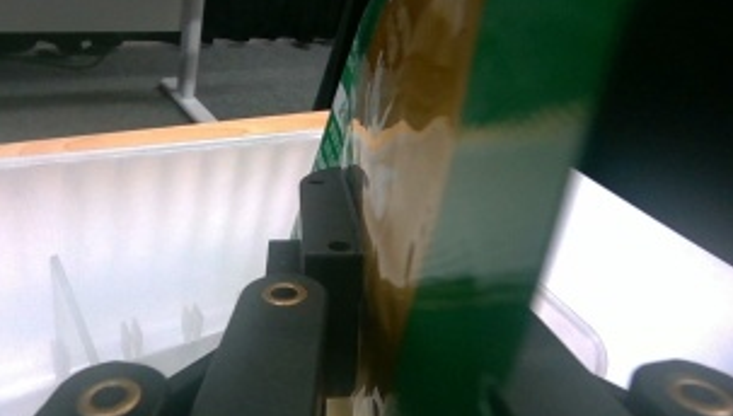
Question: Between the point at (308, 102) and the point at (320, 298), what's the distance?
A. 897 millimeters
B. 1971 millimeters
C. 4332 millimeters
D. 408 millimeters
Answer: B

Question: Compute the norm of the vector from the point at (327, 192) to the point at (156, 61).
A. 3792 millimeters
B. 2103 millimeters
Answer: B

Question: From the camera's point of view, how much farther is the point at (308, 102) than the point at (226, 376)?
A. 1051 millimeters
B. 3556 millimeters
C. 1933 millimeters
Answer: C

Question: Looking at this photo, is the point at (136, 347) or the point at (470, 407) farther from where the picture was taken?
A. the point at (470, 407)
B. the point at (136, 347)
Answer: B

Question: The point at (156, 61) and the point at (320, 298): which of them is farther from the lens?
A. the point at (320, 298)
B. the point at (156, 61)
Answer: B

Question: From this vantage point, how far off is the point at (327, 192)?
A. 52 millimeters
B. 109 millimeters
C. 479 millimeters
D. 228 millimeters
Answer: B

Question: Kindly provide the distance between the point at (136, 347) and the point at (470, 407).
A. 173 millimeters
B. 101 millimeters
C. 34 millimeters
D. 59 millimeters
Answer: A

